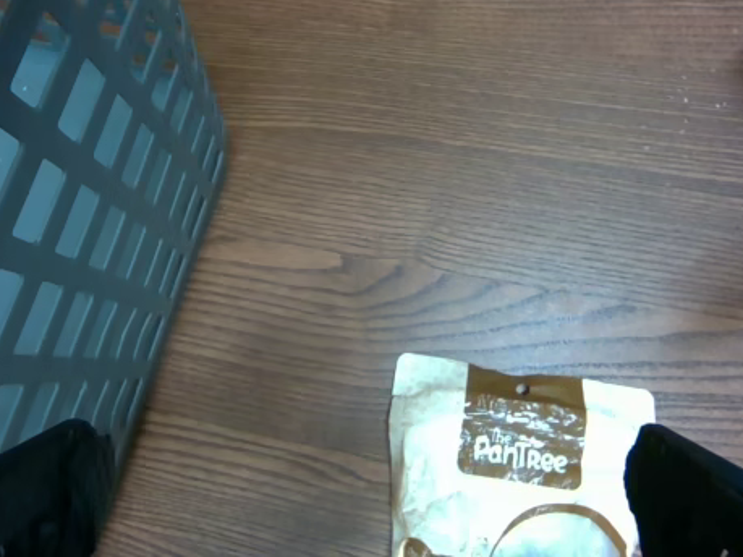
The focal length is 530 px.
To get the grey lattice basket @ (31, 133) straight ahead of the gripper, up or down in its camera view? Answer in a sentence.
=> To line up on the grey lattice basket @ (31, 133), the camera view shows the gripper should go up.
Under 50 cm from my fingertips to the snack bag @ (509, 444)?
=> Yes.
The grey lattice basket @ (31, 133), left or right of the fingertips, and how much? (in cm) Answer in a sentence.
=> I need to move sideways to line up with the grey lattice basket @ (31, 133), and the move is 10.0 cm to the left.
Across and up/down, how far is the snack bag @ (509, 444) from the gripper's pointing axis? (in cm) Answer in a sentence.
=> Move the gripper 9.4 cm to the right and 16.3 cm down.
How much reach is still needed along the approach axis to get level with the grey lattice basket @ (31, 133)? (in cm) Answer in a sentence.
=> Projected onto the approach axis, the distance from the fingertips to the grey lattice basket @ (31, 133) comes to 9.4 cm.
